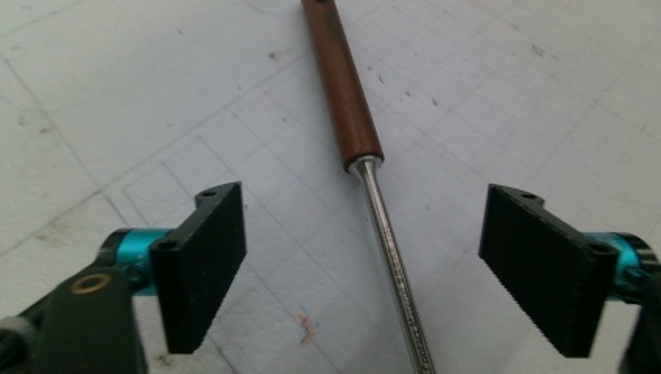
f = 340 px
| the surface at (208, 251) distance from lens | 78 millimeters. |
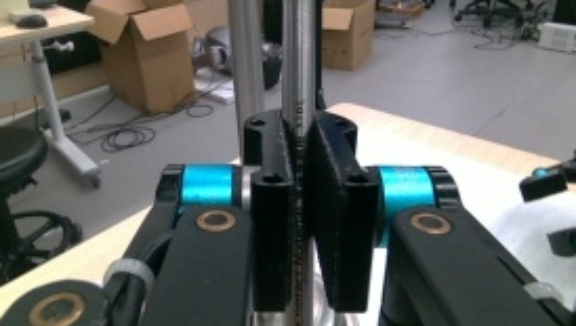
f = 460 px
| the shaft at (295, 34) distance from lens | 101 millimeters. |
